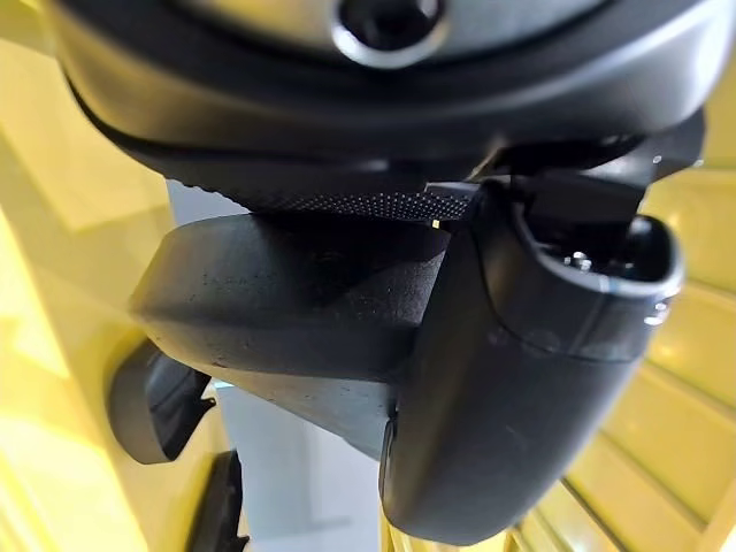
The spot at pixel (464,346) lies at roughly 6.7 cm from the camera.
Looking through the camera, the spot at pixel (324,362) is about 8.9 cm away.
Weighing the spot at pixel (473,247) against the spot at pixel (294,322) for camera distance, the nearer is the spot at pixel (473,247).
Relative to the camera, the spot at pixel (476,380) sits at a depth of 6.8 cm.
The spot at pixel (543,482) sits 7.6 cm from the camera.
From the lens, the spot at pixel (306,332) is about 8.6 cm away.
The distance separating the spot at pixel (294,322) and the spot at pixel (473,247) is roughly 4.8 cm.
